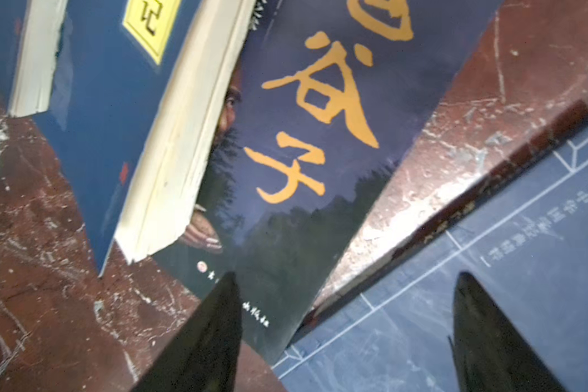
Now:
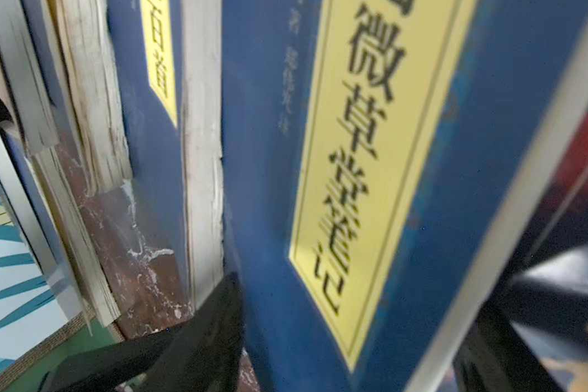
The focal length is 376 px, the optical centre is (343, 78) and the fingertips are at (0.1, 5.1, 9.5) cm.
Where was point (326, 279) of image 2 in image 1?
[150, 15]
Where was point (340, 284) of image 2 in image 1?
[159, 10]
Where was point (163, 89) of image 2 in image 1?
out of view
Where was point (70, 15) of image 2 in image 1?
out of view
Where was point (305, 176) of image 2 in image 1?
out of view
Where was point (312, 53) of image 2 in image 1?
out of view
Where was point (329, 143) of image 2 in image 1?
out of view
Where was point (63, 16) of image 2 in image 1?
out of view
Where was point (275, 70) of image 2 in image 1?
out of view
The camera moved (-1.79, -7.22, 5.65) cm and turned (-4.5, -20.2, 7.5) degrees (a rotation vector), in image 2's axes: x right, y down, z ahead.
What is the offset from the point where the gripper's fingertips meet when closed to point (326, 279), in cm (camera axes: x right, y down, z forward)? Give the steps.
Same point in image 1: (150, 15)
Lens distortion: small
With the camera's turn undone = (150, 15) rotated by (4.5, 20.2, -7.5) degrees = (288, 8)
Disparity in y = 8 - 279 = -271 px
Pixels from centre = 8 - 78 = -70 px
Depth = (focal length × move down - pixels from centre × move ahead) / disparity = (376 × (-7.22) - (-70) × 5.65) / (-271) = (-2714.72 - (-395.5)) / (-271) = -2319.22 / (-271) = 8.6 cm
Right of the camera ≈ -0.4 cm
Down from the camera ≈ 4.3 cm
Offset = (right, down, depth) - fingertips = (-0.4, 4.3, 8.6) - (0.1, 5.1, 9.5) = (-0.5, -0.8, -0.9) cm
Between the fingers? maybe
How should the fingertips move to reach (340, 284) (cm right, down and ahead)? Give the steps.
Same point in image 1: (159, 10)
Lens distortion: small
With the camera's turn undone = (159, 10) rotated by (4.5, 20.2, -7.5) degrees = (294, 2)
Disparity in y = 2 - 284 = -282 px
Pixels from centre = 2 - 78 = -76 px
Depth = (focal length × move down - pixels from centre × move ahead) / disparity = (376 × (-7.22) - (-76) × 5.65) / (-282) = (-2714.72 - (-429.4)) / (-282) = -2285.32 / (-282) = 8.1 cm
Right of the camera ≈ -0.1 cm
Down from the camera ≈ 4.1 cm
Offset = (right, down, depth) - fingertips = (-0.1, 4.1, 8.1) - (0.1, 5.1, 9.5) = (-0.2, -1.0, -1.4) cm
Between the fingers? maybe
